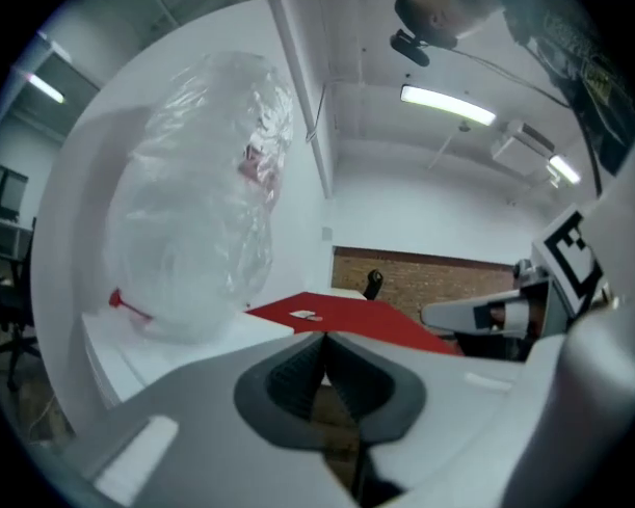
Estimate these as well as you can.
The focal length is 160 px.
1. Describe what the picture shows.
A wrist camera looks past dark gripper jaws at a large clear plastic bag on a white surface, with a red surface beside it and a person at the upper right.
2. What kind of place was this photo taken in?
It was taken indoors, in a room with white walls and bright ceiling lights.
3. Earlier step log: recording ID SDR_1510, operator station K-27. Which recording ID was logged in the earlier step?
The recording ID logged was SDR_1510.
4. Depth check: which is nearer the camera, the surface at (346,210) or the point near (203,195)?
Looking at the surface at (346,210) and the point near (203,195), the camera sits closer to the point near (203,195).
5. What is the direct line distance between the point near (203,195) and the surface at (377,126)?
The distance of the point near (203,195) from the surface at (377,126) is about 2.51 m.
6. Depth estimate for the surface at (389,197), please.
The surface at (389,197) appears at a camera distance of 2.20 m.
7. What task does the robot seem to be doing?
The task isn't clear from this view, but the gripper is near a clear plastic bag and doesn't appear to be holding anything.
